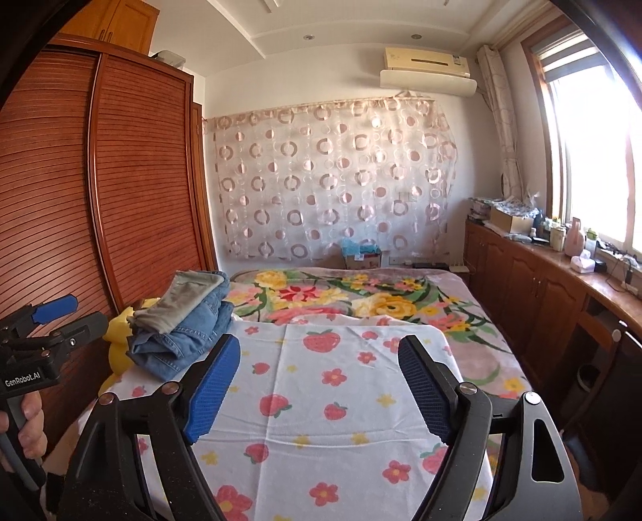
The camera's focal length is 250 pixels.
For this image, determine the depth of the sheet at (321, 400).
35.7 centimeters

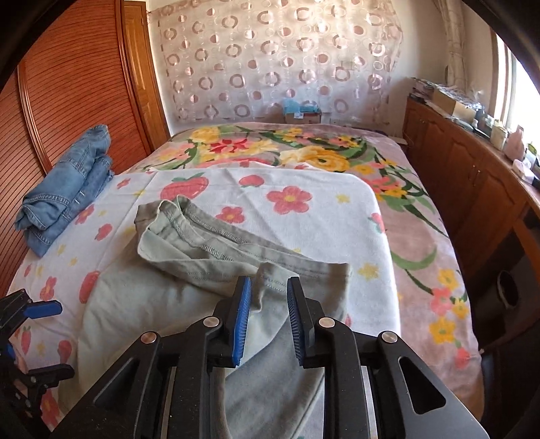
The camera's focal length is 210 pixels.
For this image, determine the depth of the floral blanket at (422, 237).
51.9 centimeters

